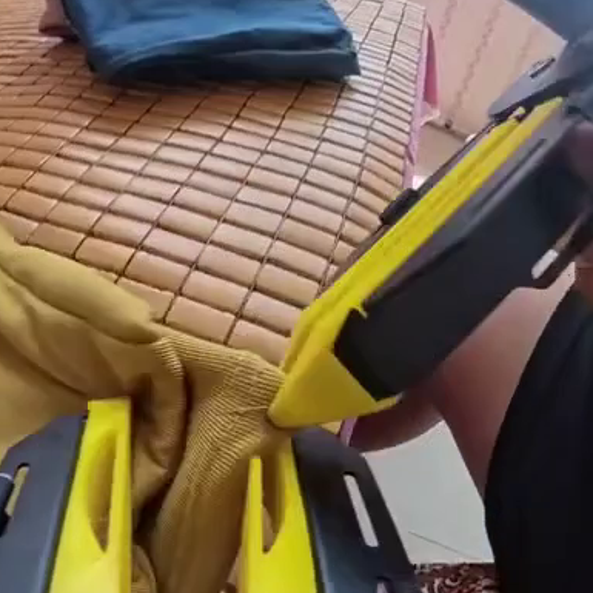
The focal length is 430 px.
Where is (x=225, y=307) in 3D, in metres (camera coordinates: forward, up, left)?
(0.227, -0.005, 0.037)

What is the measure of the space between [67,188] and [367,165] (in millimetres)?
214

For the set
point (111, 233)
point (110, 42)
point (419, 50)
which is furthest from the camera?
point (419, 50)

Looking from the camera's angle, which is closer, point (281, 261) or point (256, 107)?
point (281, 261)

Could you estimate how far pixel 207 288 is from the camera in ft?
0.76

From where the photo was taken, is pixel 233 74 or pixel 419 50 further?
pixel 419 50

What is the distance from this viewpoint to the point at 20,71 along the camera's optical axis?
375 millimetres

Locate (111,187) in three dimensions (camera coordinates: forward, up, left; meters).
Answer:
(0.270, 0.077, 0.118)

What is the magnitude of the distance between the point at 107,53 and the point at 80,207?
169 millimetres

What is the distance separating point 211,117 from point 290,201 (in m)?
0.11

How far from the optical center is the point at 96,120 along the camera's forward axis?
1.047ft

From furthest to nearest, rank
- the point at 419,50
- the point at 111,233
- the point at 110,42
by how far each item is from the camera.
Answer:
the point at 419,50, the point at 110,42, the point at 111,233

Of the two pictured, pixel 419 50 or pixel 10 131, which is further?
pixel 419 50

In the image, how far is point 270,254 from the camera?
9.91 inches

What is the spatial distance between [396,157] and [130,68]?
0.23m

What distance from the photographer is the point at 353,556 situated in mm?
72

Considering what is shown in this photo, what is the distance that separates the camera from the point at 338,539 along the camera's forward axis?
0.07 m

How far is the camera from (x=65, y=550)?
0.195ft

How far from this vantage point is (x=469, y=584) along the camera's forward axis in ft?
0.72

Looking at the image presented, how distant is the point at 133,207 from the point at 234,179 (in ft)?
0.23

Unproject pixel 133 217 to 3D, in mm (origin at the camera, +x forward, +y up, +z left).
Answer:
(256, 51, 98)

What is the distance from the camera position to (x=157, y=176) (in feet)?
0.93

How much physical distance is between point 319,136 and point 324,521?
311mm
